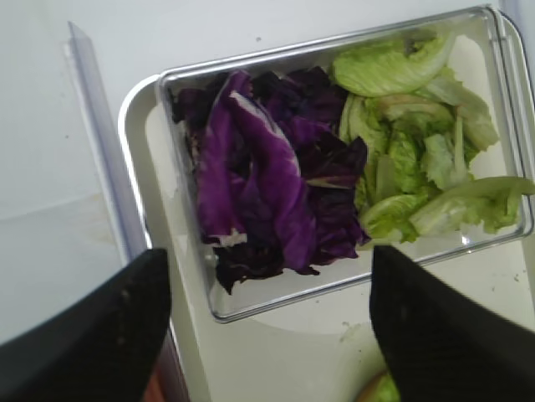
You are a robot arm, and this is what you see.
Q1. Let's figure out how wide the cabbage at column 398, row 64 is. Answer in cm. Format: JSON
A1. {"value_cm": 3.2}

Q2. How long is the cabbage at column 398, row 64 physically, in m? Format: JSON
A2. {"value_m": 0.074}

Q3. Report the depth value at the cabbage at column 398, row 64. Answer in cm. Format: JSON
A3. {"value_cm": 24.8}

